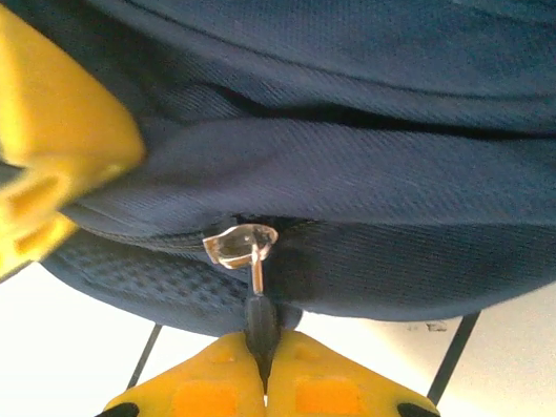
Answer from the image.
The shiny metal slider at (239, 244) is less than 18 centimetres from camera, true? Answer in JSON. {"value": true}
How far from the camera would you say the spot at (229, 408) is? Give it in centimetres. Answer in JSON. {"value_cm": 6.8}
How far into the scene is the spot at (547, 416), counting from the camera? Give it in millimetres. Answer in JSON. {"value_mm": 124}
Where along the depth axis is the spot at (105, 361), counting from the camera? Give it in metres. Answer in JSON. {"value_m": 0.169}
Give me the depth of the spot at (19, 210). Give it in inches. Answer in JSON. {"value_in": 2.8}
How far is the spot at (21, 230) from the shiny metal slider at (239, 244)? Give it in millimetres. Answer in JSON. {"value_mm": 46}
